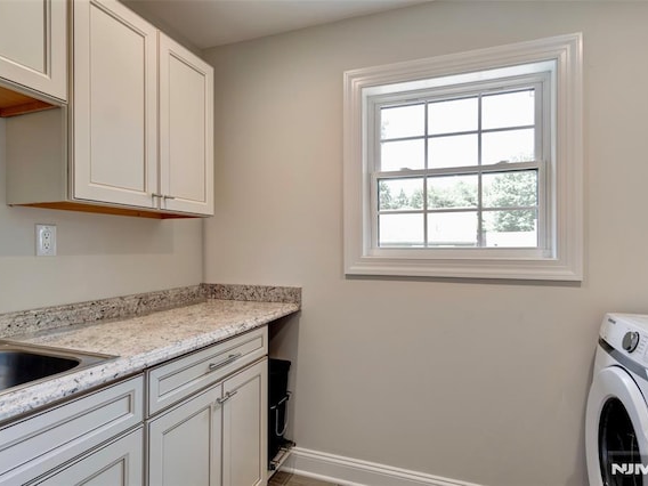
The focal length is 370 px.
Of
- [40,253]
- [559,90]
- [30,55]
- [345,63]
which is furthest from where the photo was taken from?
[345,63]

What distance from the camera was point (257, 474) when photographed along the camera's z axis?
1.73 metres

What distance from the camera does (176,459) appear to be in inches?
48.0

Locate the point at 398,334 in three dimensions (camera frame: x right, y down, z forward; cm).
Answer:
(39, 48, 191)

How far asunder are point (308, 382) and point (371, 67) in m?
1.77

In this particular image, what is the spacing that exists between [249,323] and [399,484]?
46.0 inches

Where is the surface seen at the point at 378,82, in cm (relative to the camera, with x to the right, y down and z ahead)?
(29, -85, 195)

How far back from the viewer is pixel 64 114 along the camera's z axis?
1212mm

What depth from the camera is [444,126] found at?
1974 millimetres

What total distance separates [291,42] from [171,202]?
121 cm

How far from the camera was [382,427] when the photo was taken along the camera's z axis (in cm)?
194

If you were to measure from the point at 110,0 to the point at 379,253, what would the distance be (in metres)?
1.61

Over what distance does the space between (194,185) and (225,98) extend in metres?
0.79

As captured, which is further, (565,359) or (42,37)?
(565,359)

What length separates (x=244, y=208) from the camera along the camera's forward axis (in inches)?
87.1

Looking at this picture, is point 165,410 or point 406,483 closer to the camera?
point 165,410

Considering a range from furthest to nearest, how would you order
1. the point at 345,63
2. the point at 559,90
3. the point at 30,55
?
1. the point at 345,63
2. the point at 559,90
3. the point at 30,55

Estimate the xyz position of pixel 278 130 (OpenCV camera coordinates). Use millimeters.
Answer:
(-267, -661, 2145)

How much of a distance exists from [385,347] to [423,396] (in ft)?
0.99

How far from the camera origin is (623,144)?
1596 mm

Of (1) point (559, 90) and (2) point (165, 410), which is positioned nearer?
(2) point (165, 410)

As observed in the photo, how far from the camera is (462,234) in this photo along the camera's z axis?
75.1 inches

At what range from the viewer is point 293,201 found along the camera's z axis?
211 cm
